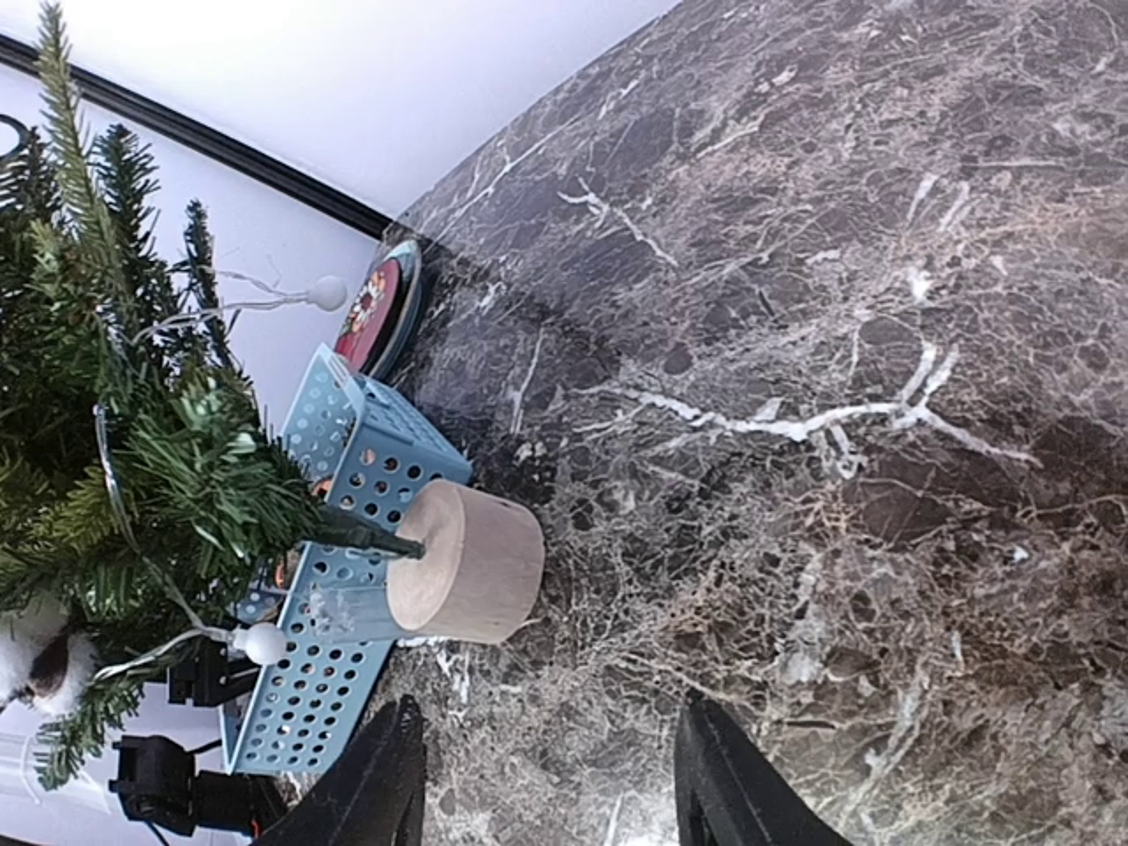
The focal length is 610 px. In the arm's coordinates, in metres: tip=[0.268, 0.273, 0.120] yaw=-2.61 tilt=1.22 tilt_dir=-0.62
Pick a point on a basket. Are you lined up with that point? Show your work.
Basket: at (385, 474)
Where the gripper would land if lowered straight down: (825, 725)
Offset right in the image: about -0.200 m
Offset up in the image: about 0.149 m
Image right, in the arm's axes = (cos(yaw), sin(yaw)) = (cos(-2.61), sin(-2.61)) = (-0.862, -0.507)
Image up, in the arm's axes = (-sin(yaw), cos(yaw)) = (0.507, -0.862)
Move = offset right * image right + offset up * image up = -0.200 * (-0.862, -0.507) + 0.149 * (0.507, -0.862) = (0.248, -0.027) m
Target = tip + move = (0.268, 0.273) + (0.248, -0.027) = (0.516, 0.246) m
Distance to move = sqrt(0.248^2 + (-0.027)^2) = 0.249 m
Lined up (within 0.02 m)? 0.249 >= 0.02, so no
